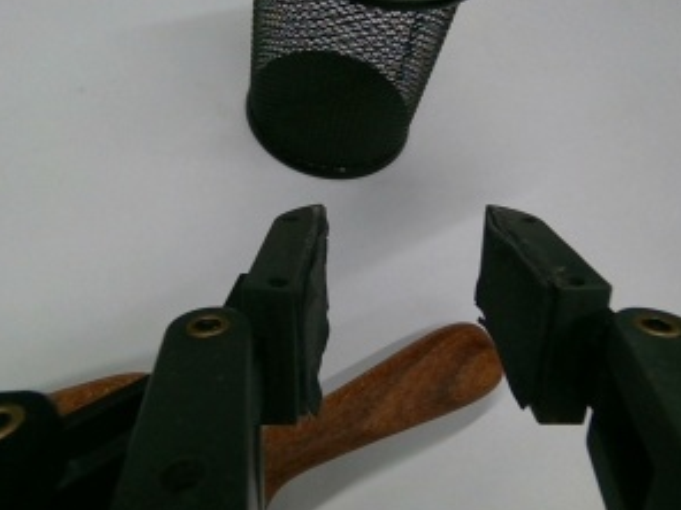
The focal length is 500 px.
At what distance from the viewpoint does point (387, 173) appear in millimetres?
245

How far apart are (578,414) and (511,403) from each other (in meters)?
0.13

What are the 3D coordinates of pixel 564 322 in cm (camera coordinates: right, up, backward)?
(3.4, -1.0, -7.4)

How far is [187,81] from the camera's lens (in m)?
0.25

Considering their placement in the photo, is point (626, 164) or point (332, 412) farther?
point (626, 164)

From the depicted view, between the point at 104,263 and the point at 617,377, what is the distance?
0.609 ft

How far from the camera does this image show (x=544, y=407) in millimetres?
80

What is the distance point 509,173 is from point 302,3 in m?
0.15

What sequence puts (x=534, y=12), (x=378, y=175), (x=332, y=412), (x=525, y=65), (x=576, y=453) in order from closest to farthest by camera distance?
(x=332, y=412), (x=576, y=453), (x=378, y=175), (x=525, y=65), (x=534, y=12)

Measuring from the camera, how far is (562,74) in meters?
0.31

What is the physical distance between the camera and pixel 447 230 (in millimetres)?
235

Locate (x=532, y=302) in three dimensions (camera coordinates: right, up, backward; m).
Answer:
(0.031, -0.008, -0.079)

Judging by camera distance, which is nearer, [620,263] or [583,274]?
[583,274]

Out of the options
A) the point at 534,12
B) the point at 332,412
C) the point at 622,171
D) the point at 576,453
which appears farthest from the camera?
the point at 534,12

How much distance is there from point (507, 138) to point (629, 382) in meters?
0.23

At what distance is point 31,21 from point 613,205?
314mm

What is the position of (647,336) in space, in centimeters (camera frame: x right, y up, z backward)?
(4.3, -1.1, -6.6)

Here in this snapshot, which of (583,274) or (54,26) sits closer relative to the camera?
(583,274)

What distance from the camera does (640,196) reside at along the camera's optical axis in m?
0.27

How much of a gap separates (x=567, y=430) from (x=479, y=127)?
0.16 m

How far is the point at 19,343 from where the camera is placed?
0.18 metres

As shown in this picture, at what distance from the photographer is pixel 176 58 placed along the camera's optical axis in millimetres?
258

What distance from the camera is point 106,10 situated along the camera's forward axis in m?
0.27
